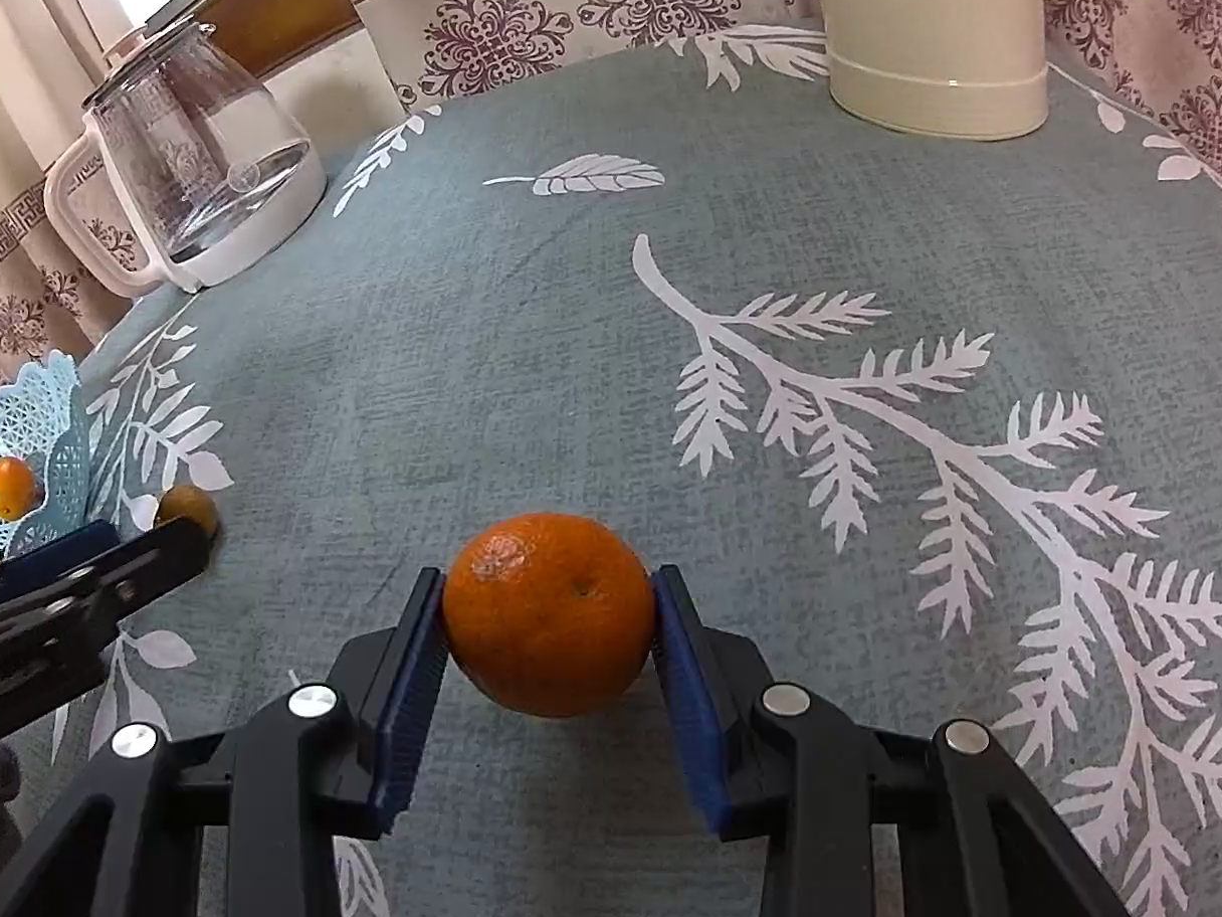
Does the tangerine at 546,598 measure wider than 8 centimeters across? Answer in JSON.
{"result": false}
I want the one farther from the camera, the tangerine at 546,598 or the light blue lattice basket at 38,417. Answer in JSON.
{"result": "light blue lattice basket"}
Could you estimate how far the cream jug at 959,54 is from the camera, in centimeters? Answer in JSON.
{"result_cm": 19.1}
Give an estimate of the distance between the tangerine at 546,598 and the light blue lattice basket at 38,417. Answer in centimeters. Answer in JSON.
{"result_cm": 38.9}
